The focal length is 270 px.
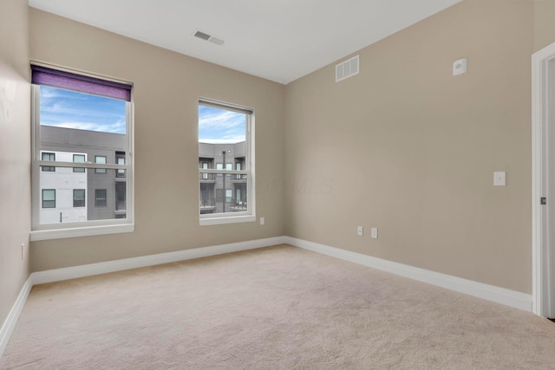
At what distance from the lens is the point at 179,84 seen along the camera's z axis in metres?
3.73

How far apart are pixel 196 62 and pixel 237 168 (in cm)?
169

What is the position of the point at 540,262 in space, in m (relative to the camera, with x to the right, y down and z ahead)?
(2.08, 0.61, 2.14)

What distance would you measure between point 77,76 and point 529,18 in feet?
14.7

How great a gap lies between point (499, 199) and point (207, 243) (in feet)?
11.4

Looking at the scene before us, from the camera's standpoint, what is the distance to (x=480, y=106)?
2539mm

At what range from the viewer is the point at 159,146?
11.7 feet

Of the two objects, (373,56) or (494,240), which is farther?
(373,56)

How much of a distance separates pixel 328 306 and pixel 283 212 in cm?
262

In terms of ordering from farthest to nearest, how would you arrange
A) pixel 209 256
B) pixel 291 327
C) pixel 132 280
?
pixel 209 256
pixel 132 280
pixel 291 327

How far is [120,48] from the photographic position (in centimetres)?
330

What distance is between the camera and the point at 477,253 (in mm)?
2561

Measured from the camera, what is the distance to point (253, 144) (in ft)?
14.9

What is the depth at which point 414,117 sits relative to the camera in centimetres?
305

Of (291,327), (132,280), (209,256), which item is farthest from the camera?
(209,256)

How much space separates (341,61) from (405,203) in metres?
2.19

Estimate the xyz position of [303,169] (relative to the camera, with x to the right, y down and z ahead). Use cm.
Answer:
(44, -26, 452)

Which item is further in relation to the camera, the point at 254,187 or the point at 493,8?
the point at 254,187

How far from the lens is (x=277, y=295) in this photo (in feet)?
8.44

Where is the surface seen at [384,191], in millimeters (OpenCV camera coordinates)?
(1320, 75, 3340)

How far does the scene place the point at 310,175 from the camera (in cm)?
439

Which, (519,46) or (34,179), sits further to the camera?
(34,179)

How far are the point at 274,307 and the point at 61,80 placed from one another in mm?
3335
